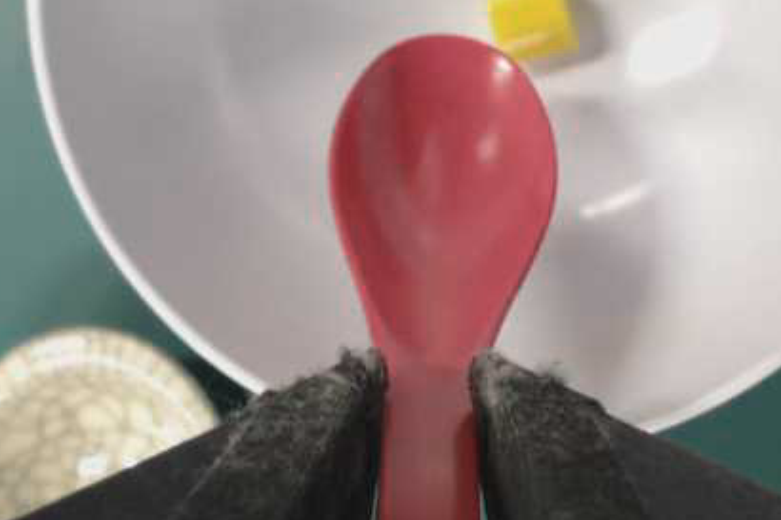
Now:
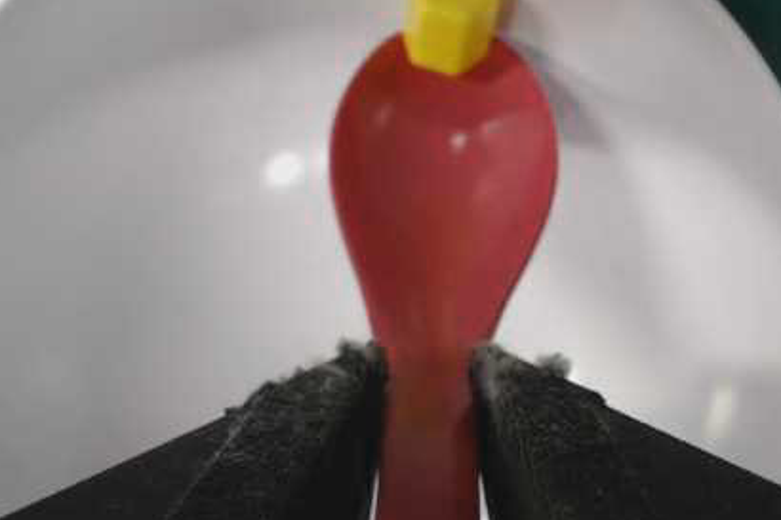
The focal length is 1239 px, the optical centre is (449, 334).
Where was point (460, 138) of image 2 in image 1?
moved
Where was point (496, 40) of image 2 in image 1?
moved
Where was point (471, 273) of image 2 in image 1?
moved
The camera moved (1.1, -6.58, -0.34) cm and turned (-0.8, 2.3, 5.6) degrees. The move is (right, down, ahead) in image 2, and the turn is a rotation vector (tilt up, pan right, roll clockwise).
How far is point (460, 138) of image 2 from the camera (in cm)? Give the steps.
In image 1: it moved, so can't triangulate
Estimated depth ≈ 19.6 cm
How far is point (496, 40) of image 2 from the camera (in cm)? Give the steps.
In image 1: it moved, so can't triangulate
Estimated depth ≈ 20.7 cm
